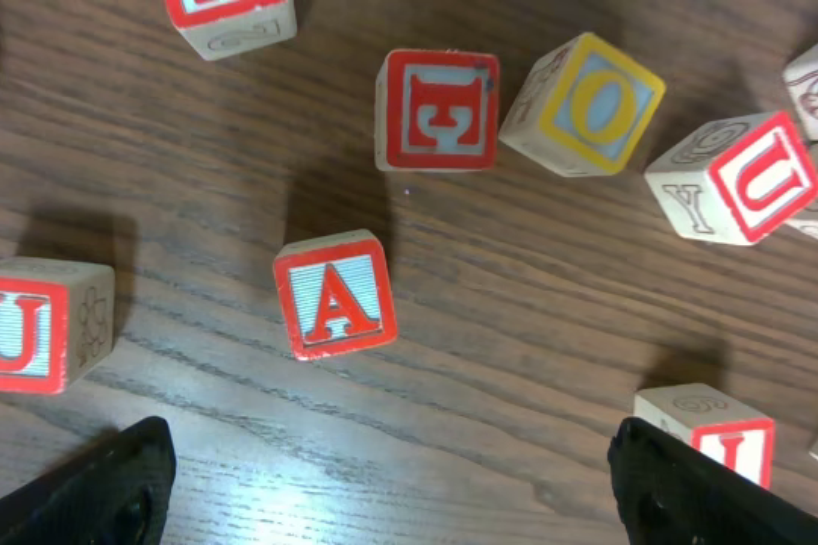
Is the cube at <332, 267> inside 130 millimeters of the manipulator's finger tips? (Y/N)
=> Y.
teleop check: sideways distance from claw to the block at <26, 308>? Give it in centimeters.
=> 9.1 centimeters left.
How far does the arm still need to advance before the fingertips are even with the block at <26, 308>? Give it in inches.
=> 1.4 inches.
